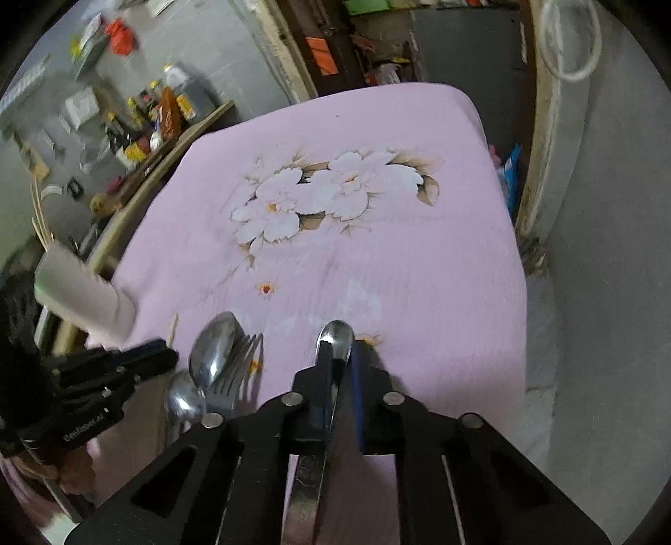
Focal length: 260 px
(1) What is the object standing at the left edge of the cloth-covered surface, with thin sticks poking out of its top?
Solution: It is a white cup-like holder.
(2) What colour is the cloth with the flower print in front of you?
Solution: The cloth is pale pink.
(3) If I drew a straight line from the small steel spoon near (x=336, y=336) to point (x=356, y=159), how long would it be, in centimetres?
Solution: 16.4
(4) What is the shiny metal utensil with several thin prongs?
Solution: A fork.
(5) Depth-wise, which is further back, the small steel spoon near (x=336, y=336) or point (x=310, y=437)?
Solution: small steel spoon near (x=336, y=336)
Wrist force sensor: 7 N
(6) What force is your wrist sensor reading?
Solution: My wrist force sensor is reading 7 N.
